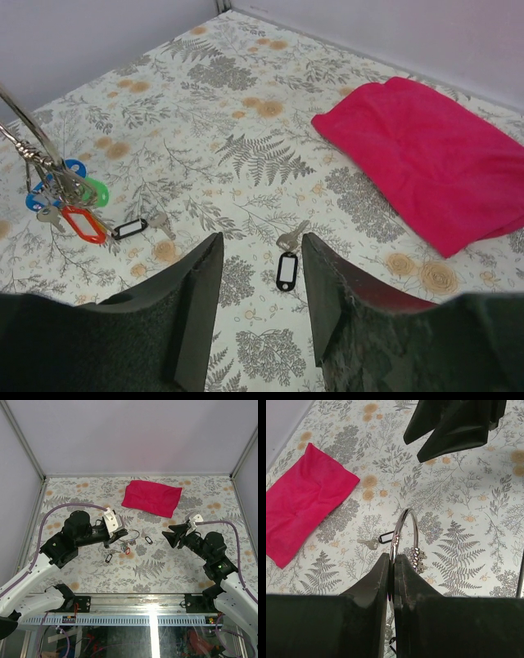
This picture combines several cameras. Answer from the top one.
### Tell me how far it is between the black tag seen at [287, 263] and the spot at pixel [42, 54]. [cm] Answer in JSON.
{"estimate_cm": 66}

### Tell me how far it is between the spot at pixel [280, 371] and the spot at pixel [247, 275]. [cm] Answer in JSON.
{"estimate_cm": 11}

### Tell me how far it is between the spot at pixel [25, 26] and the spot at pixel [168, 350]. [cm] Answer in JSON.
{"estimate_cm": 78}

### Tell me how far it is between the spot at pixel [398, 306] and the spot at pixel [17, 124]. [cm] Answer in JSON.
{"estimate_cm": 75}

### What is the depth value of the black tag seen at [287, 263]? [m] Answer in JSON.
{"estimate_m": 0.37}

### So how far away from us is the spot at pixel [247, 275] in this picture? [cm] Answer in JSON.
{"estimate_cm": 37}

